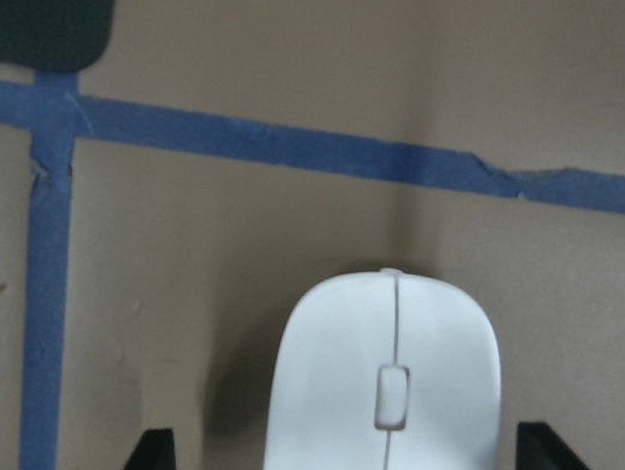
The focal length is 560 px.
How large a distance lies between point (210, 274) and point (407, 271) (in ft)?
0.168

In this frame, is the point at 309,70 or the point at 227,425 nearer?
the point at 309,70

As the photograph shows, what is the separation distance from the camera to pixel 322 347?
0.435 feet

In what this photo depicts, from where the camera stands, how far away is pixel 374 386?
0.134m

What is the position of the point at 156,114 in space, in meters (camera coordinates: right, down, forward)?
(-0.037, -0.029, 0.132)

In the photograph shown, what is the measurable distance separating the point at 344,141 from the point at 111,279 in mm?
68

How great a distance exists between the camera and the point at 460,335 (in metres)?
0.136

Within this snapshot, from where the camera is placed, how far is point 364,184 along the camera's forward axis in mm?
140

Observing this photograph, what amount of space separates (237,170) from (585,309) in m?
0.101

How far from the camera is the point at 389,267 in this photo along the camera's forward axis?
146mm

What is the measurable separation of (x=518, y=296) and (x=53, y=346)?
12.4cm

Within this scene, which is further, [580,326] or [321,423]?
[580,326]

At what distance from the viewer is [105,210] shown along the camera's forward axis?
137mm

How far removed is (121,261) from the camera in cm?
14.1

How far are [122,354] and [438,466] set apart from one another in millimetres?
86

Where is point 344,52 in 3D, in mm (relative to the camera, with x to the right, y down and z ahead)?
(8, -43, 132)

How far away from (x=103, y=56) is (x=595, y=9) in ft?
0.384

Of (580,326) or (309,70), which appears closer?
(309,70)

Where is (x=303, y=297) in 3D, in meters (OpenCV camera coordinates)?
(-0.002, 0.015, 0.134)

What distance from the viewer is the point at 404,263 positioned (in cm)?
14.6

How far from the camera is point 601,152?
0.143 metres
